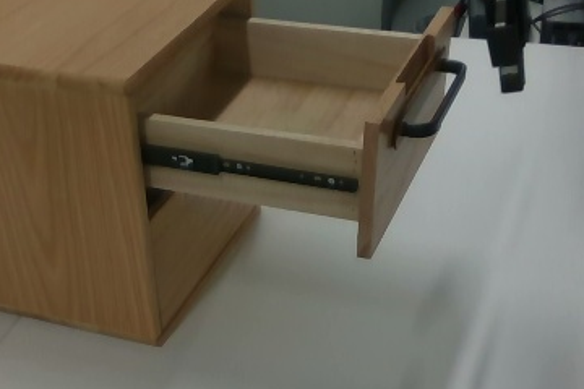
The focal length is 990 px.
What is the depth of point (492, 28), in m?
0.913
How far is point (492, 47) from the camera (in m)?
0.937
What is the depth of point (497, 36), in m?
0.920
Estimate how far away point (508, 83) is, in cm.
98.7
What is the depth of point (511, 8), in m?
0.923
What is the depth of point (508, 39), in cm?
92.2
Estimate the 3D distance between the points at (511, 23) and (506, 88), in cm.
9.5
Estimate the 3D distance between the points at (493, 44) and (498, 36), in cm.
1.3
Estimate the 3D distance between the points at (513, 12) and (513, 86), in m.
0.083
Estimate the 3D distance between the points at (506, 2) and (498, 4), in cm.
0.7
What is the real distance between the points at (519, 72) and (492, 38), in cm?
7.6
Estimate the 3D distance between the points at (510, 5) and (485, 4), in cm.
3.3
